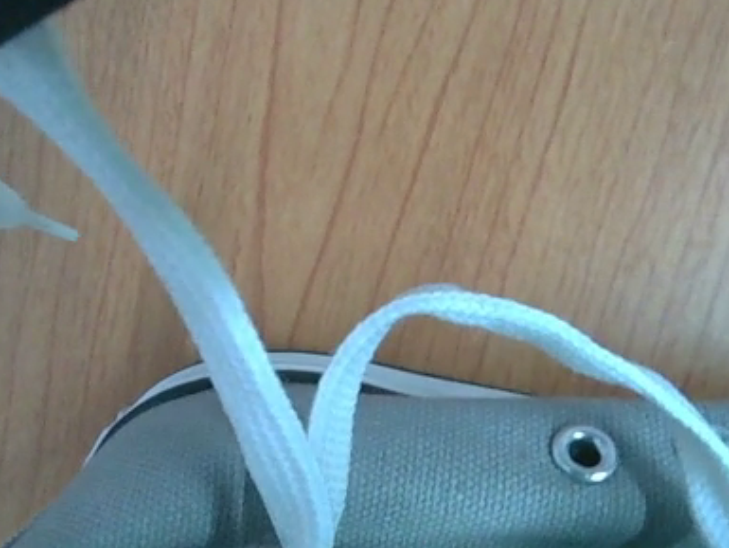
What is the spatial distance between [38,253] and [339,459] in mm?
90

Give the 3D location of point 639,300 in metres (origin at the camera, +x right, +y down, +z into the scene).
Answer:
(0.052, 0.005, 0.145)

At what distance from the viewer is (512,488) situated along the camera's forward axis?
0.320 ft

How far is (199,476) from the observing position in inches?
3.87

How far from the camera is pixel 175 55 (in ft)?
0.49

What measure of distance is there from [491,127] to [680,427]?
0.227 feet

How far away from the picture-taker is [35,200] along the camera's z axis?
150 mm

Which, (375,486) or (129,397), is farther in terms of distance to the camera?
(129,397)

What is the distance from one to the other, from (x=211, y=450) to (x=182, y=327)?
5.0 centimetres

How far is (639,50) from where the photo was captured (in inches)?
5.77

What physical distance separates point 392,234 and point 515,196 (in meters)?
0.02

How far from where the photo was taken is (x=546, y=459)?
0.331 feet

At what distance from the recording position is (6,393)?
0.15 m

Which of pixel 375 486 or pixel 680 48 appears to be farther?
pixel 680 48

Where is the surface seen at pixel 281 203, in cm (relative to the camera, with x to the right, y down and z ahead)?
(-1.7, -1.4, 14.8)

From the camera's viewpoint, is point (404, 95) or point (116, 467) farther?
point (404, 95)

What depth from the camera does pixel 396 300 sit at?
0.14m

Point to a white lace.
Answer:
(247, 385)
